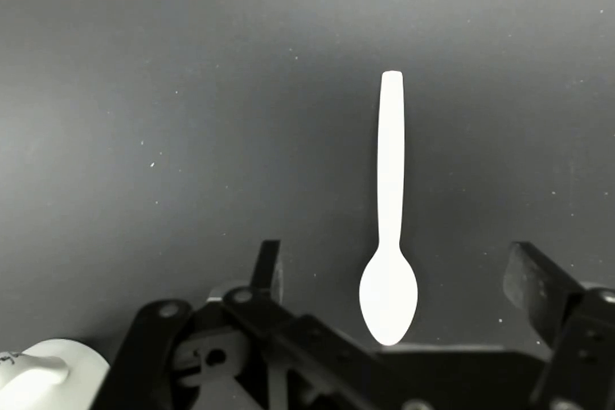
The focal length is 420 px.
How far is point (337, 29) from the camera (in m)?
0.209
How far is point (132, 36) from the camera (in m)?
0.219
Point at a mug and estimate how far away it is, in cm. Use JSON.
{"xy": [46, 377], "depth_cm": 21.5}
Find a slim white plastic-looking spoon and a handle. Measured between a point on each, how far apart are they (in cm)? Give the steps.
Slim white plastic-looking spoon: at (388, 285), depth ≈ 22.9 cm
Handle: at (390, 134), depth ≈ 21.6 cm
Gap across the image ≈ 8.1 cm
Depth gap = 22.9 - 21.6 = 1.3 cm
Straight-line distance = √(gap across the image² + depth gap²) = √(8.1² + 1.3²) = 8.2 cm
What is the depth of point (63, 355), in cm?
24.9
